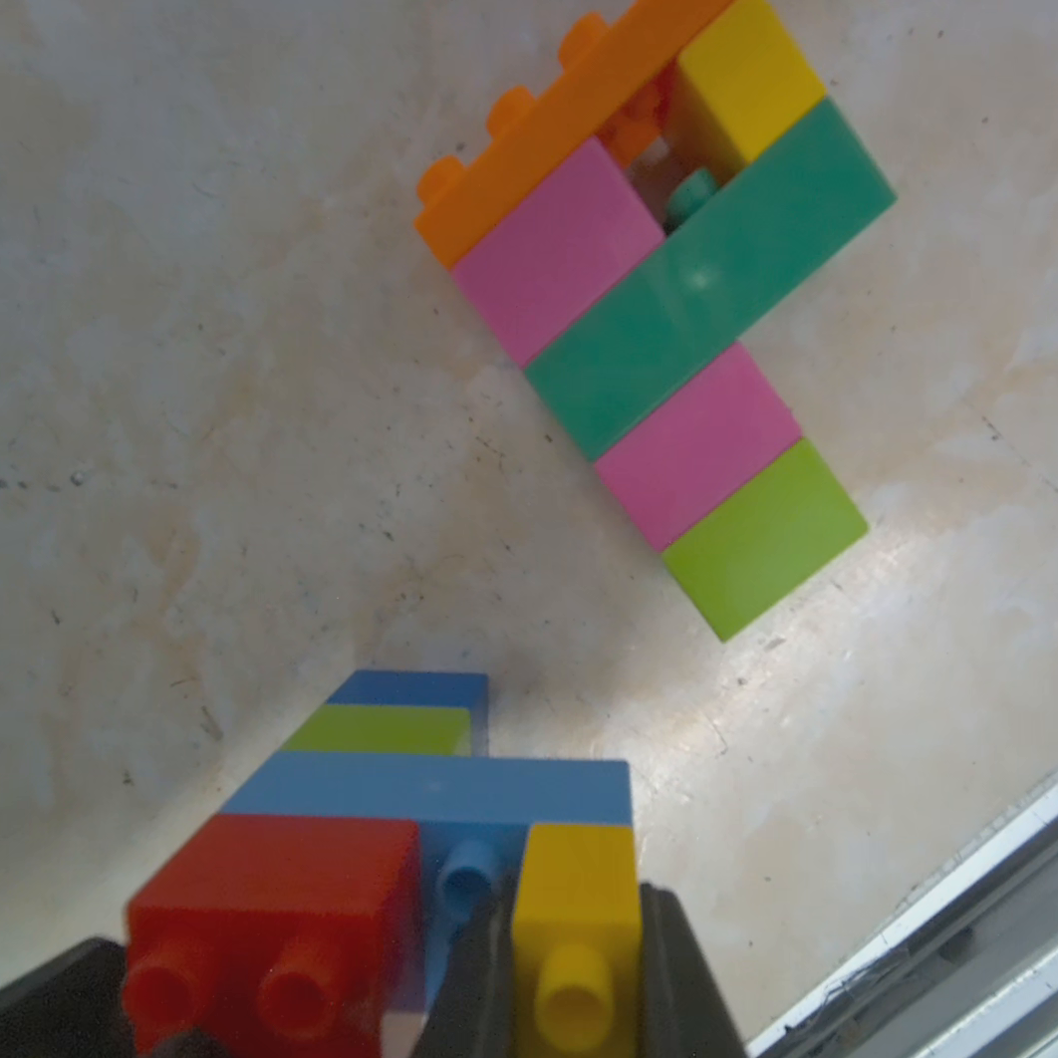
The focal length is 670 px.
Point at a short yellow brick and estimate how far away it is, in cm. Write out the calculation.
Location: (575, 908)
Edge pixels: (514, 952), (640, 952)
Apparent size = 640 - 514 = 126 px
True size ~ 1.4 cm
Distance = focal length * true size / apparent size = 670 * 1.4 / 126 = 7.4 cm
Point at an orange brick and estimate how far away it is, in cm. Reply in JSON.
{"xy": [602, 98], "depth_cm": 10.4}
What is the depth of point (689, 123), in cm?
11.4
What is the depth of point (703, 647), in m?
0.150
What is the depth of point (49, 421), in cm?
14.9
